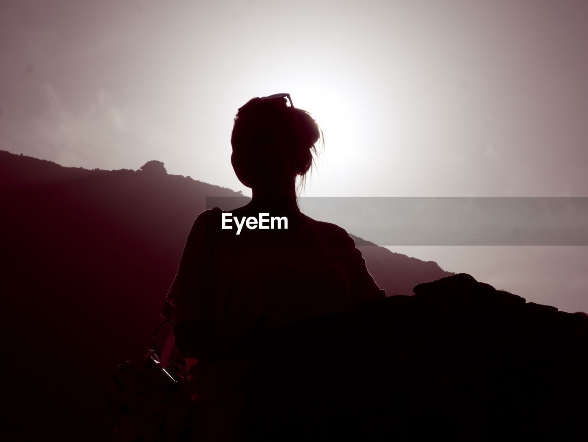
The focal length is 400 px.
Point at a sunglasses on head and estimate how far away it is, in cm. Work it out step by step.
Position in the image: (274, 98)
Endpoints: (237, 109), (290, 97)
Apparent span = √((290 − 237)² + (109 − 97)²) = 54 px
Physical span ≈ 14.3 cm
Distance from the camera = focal length × physical span / apparent span = 400 × 14.3 / 54 = 105.9 cm
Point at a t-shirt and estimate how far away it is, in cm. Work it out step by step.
Position in the image: (268, 272)
Endpoints: (177, 274), (367, 271)
Apparent span = √((367 − 177)² + (274 − 271)²) = 190 px
Physical span ≈ 40.9 cm
Distance from the camera = focal length × physical span / apparent span = 400 × 40.9 / 190 = 86.1 cm
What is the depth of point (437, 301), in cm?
62.6
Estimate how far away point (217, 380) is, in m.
0.751
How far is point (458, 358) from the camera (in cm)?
58.0
